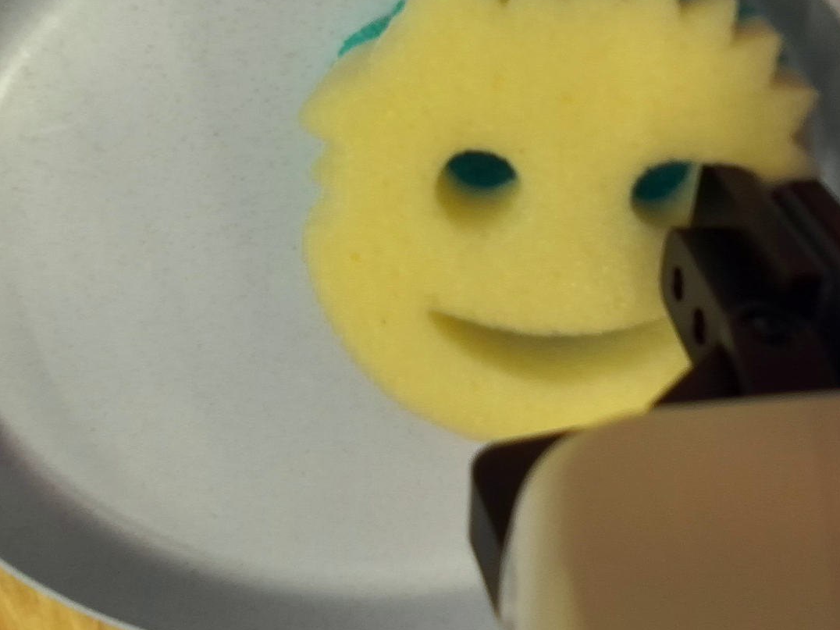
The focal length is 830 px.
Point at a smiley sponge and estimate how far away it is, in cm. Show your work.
Location: (520, 112)
Edges: (342, 56), (659, 256)
Size in the image = sqrt((659 - 342)**2 + (256 - 56)**2) = 375 px
Physical size ~ 6.9 cm
Distance = focal length * physical size / size in the image = 830 * 6.9 / 375 = 15.3 cm
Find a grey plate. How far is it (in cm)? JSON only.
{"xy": [119, 407], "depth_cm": 22.7}
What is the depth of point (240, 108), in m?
0.183
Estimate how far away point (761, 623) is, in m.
0.061
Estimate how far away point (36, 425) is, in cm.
22.9
